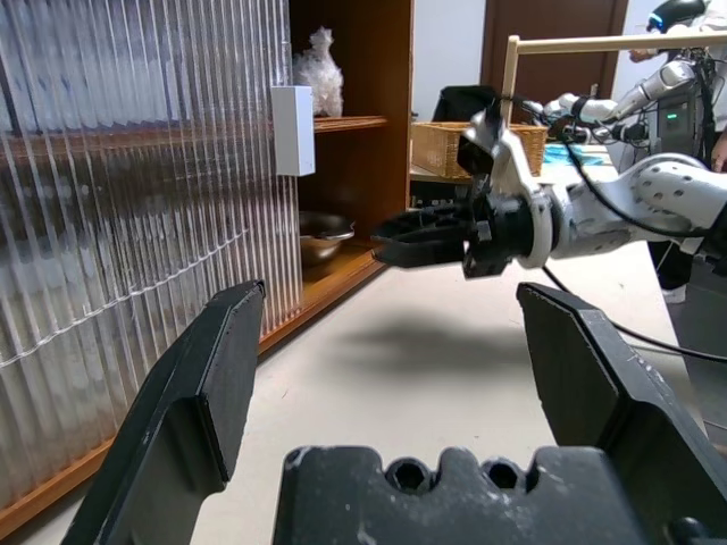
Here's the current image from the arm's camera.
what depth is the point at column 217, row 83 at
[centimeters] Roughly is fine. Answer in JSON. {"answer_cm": 25}
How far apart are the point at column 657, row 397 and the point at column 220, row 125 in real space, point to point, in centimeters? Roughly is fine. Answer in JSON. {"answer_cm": 25}
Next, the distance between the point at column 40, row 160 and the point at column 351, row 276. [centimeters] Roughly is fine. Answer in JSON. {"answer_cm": 28}
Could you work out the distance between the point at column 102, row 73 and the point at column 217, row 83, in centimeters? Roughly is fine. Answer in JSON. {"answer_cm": 7}
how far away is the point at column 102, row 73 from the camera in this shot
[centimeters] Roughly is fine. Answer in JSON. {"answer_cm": 19}
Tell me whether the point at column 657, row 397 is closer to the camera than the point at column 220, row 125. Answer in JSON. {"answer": true}
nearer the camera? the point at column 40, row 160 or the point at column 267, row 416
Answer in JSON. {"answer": "point at column 40, row 160"}
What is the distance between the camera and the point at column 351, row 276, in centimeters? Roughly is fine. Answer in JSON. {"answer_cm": 42}
